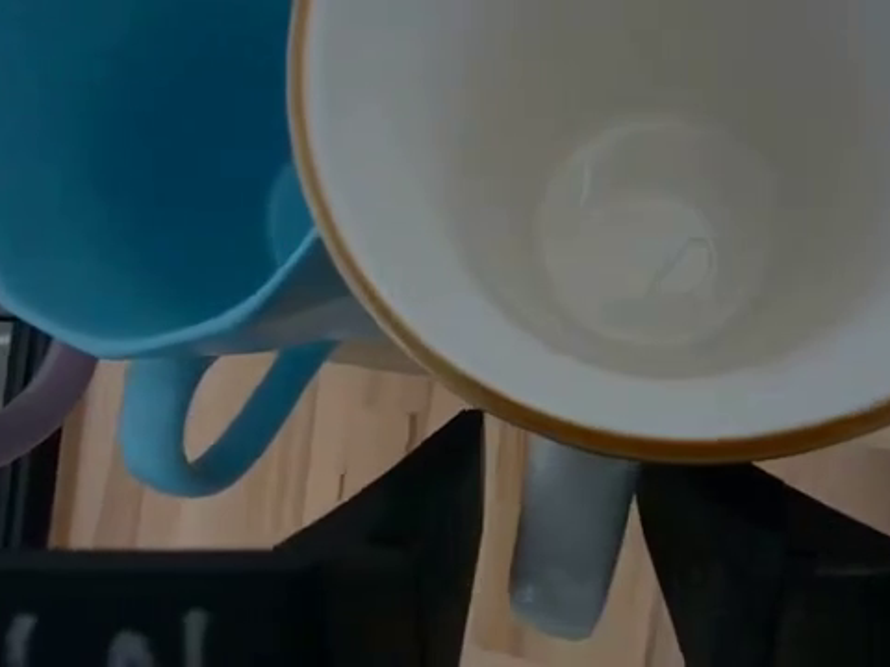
Estimate how much forward motion is left before the fingertips come level with the blue mug seen at [102, 186]. Answer in meters. Leave out the unit.
=> 0.036
In the wrist cam, what up/down offset separates the end effector's pointing axis from the blue mug seen at [102, 186] (meters)?
=> up 0.043
Does the blue mug seen at [102, 186] appear on the right-hand side relative to the gripper?
=> No.
